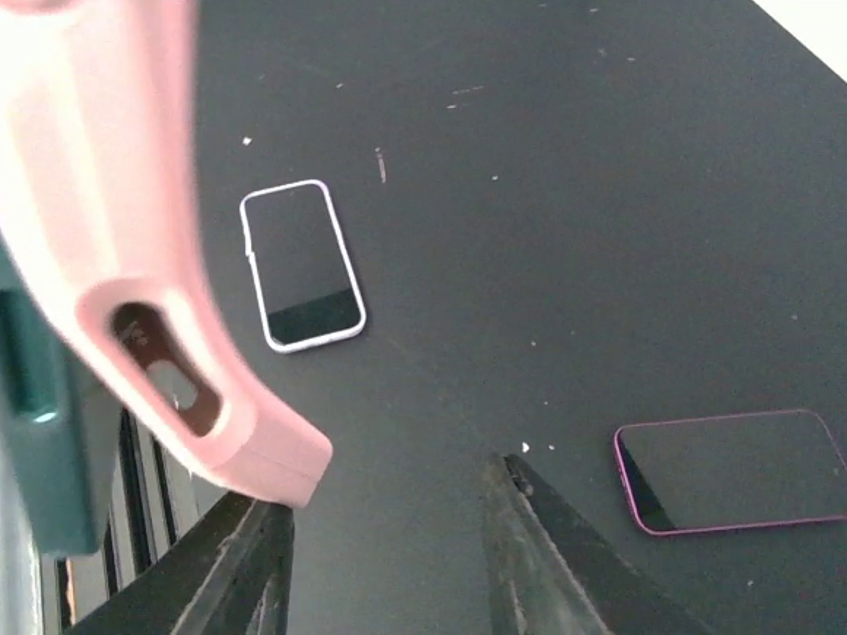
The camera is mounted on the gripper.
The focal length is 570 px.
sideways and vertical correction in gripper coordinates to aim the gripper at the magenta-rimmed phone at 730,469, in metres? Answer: 0.231m right and 0.202m down
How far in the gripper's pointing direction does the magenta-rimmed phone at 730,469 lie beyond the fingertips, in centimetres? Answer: roughly 21.8cm
